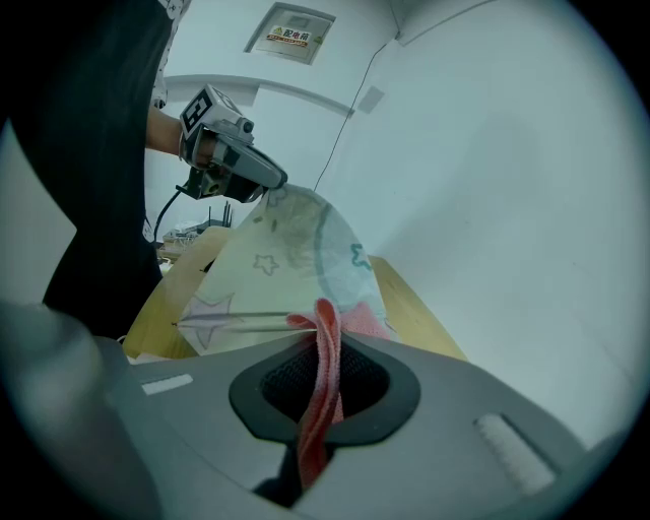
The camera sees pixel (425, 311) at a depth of 0.372 m.
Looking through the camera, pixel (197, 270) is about 0.233 m away.
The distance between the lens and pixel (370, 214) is 0.713 m.
